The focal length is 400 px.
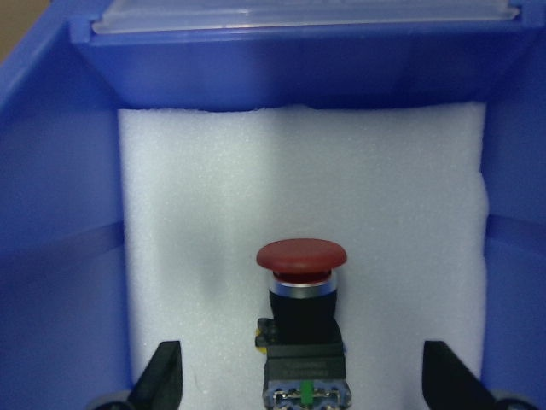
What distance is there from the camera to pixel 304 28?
0.474 feet

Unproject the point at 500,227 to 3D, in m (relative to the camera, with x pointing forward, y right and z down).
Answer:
(0.175, 0.100, 0.009)

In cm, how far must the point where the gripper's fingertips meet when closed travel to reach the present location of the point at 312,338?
0.6

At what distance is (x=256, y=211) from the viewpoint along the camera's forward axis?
0.19 metres

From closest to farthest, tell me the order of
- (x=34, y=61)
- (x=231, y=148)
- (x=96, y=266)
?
(x=34, y=61) < (x=96, y=266) < (x=231, y=148)

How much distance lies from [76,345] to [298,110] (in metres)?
0.14

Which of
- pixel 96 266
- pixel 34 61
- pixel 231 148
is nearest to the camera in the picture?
pixel 34 61

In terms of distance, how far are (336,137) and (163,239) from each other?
96mm

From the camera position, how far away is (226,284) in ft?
0.63

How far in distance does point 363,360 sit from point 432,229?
72 millimetres

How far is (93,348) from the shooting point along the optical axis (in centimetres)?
16.2

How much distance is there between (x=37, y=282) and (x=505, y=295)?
18.4cm

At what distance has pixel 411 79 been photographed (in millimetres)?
169

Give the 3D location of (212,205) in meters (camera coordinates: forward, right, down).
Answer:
(0.188, -0.030, -0.001)

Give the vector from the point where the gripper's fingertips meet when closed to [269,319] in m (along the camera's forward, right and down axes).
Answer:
(0.024, -0.015, -0.005)

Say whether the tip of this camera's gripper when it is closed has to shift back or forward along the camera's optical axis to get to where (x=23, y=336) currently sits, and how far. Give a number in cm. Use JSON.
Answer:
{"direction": "back", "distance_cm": 3.8}

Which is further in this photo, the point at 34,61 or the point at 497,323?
the point at 497,323

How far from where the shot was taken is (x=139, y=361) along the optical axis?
7.67 inches

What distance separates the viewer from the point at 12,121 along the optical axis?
0.386 ft

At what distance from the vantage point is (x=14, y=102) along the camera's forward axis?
0.389 feet

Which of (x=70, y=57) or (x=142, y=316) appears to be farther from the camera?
(x=142, y=316)

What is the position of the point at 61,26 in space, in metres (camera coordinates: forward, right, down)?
(0.144, -0.078, -0.066)

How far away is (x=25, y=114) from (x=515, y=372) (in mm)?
209

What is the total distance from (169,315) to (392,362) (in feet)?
0.36

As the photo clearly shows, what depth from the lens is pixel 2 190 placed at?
11.3 centimetres

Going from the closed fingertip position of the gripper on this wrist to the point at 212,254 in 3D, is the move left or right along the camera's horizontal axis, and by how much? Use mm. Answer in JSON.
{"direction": "left", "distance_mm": 42}
